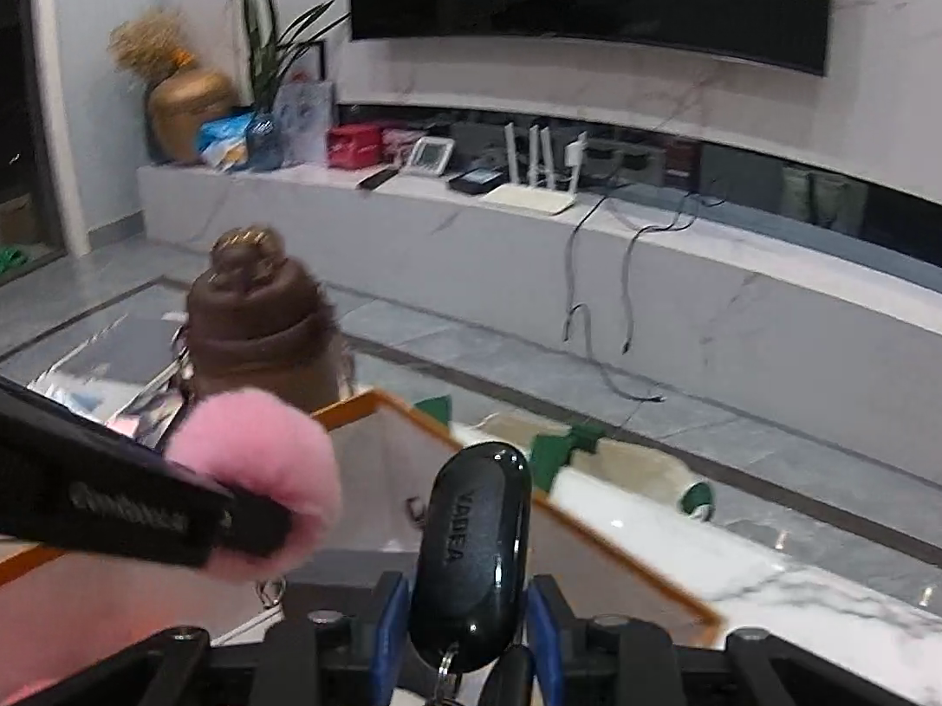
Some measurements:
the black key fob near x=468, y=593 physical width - 2.3 centimetres
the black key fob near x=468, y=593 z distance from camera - 13.2 centimetres
